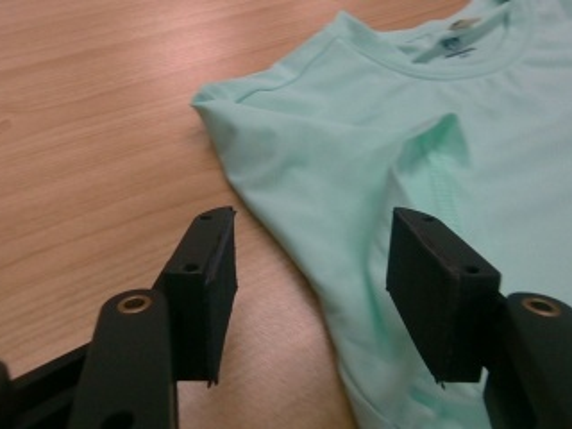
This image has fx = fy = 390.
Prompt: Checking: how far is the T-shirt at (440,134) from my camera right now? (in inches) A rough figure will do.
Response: In camera coordinates, the T-shirt at (440,134) has a depth of 7 inches.

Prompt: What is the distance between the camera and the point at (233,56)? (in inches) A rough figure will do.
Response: From the viewpoint of this photo, the point at (233,56) is 8 inches away.

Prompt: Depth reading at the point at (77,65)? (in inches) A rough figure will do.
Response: In this image, the depth of the point at (77,65) is roughly 8 inches.

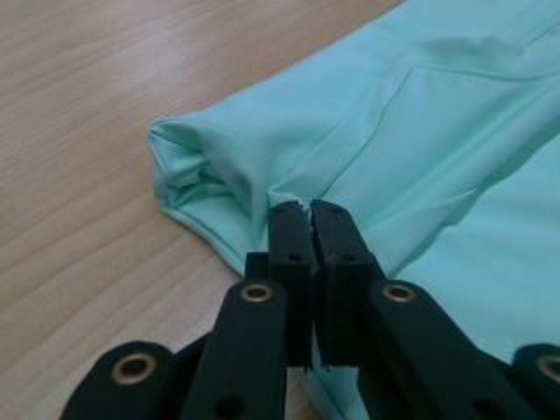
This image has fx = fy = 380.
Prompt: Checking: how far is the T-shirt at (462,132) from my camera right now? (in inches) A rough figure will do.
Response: In camera coordinates, the T-shirt at (462,132) has a depth of 5 inches.

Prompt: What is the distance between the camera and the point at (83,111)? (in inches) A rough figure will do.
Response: From the viewpoint of this photo, the point at (83,111) is 7 inches away.

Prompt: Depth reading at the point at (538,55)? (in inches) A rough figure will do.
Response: In this image, the depth of the point at (538,55) is roughly 6 inches.

